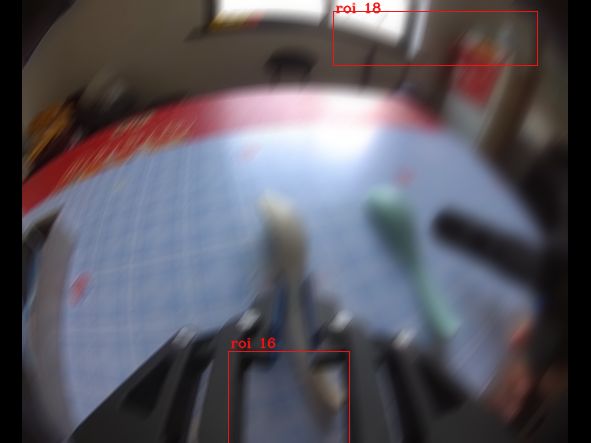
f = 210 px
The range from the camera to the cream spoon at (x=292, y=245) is 4.9 inches.
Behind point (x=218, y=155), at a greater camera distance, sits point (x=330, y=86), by 32.7 inches.
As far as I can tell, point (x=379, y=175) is 8.3 inches from the camera.
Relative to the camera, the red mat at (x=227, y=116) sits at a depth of 11.2 inches.
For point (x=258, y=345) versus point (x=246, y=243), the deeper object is point (x=246, y=243).
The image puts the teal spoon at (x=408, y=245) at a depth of 5.7 inches.
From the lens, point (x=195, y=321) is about 4.3 inches away.
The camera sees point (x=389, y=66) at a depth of 39.1 inches.
